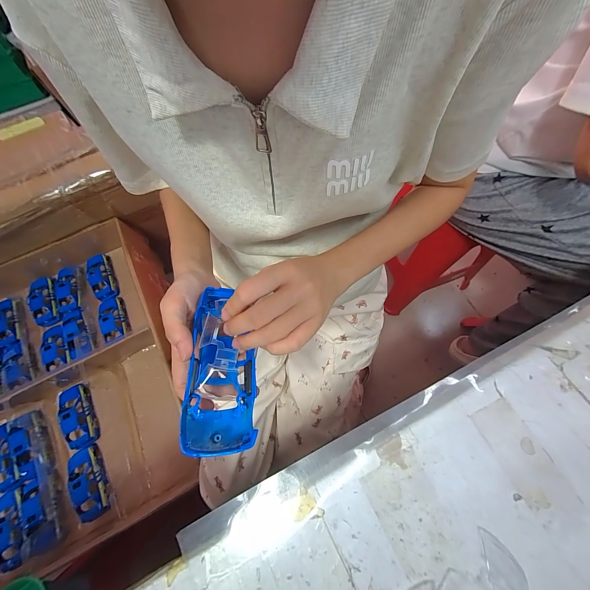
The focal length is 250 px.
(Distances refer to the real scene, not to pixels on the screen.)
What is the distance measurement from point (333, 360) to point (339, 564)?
27.2 centimetres

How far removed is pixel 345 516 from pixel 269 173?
307mm

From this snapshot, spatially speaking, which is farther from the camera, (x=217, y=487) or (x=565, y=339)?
(x=217, y=487)

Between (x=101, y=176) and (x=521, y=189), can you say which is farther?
(x=101, y=176)

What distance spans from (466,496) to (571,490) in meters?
0.084

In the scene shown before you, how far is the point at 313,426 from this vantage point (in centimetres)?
45.3

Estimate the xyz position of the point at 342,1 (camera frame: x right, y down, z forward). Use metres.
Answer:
(0.023, -0.143, 0.122)

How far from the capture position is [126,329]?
0.604m

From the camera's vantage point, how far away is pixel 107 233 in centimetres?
69.9

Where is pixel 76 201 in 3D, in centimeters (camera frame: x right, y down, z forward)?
(-46.7, -19.9, 53.5)

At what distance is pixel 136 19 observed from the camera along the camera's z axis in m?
0.139

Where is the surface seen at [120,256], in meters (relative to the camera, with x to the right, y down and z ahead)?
(-0.487, -0.109, 0.699)

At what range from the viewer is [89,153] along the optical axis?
1.722ft

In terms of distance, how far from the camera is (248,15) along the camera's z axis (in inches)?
5.76

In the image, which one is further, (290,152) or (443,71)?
(290,152)

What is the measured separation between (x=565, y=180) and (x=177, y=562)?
0.727 meters

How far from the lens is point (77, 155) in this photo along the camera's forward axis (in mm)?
519

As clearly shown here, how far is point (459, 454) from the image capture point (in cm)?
21.6

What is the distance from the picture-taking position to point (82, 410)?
535mm

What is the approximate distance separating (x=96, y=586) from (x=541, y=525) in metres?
0.690

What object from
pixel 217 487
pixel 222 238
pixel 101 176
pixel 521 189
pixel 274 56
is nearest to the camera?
pixel 274 56

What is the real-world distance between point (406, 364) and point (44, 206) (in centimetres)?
112.5

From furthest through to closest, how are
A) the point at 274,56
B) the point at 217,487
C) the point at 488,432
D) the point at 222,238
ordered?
the point at 217,487 → the point at 222,238 → the point at 488,432 → the point at 274,56
